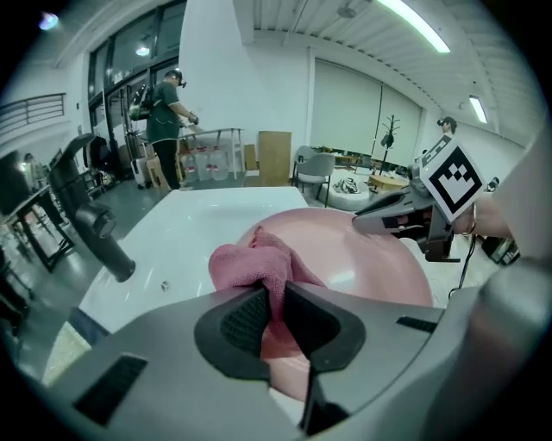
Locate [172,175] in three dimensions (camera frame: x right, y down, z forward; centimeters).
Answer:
(-125.8, -53.8, 134.1)

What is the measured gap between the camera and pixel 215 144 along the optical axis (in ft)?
6.765

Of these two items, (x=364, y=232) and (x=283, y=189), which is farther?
(x=283, y=189)

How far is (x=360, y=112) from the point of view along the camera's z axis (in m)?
2.156

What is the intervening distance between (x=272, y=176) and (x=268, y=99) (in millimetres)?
1484

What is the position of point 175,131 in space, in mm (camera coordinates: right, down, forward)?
(-1137, -1004, 1123)

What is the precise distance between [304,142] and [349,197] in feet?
4.752

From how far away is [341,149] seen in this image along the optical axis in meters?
2.635

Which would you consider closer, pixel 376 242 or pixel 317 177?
pixel 376 242

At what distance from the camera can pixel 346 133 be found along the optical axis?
2425mm

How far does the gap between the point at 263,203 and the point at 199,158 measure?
2.067 meters

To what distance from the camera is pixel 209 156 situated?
179.0 centimetres

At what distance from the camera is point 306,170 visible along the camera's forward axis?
149.1 cm

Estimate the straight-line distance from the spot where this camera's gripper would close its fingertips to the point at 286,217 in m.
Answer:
0.111

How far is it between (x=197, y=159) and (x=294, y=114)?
1.916 meters

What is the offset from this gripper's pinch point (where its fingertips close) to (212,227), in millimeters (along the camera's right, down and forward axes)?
(-139, -34, 151)

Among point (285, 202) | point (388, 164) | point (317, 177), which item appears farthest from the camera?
point (388, 164)

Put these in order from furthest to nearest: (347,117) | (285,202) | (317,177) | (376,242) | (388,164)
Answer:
1. (388,164)
2. (347,117)
3. (317,177)
4. (285,202)
5. (376,242)

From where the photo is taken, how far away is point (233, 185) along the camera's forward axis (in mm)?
1795

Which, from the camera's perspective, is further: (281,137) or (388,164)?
(388,164)

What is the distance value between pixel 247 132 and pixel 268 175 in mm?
932

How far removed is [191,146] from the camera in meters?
1.949

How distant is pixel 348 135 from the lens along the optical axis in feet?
8.080

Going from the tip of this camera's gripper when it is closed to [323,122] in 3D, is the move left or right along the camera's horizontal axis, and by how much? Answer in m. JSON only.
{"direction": "right", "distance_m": 0.983}

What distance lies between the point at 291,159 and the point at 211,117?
1.742 metres

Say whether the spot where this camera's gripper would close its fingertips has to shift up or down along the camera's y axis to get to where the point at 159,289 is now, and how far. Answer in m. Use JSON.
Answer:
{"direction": "down", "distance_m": 0.053}

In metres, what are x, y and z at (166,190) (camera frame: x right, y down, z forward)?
(-1.690, -0.435, 1.677)
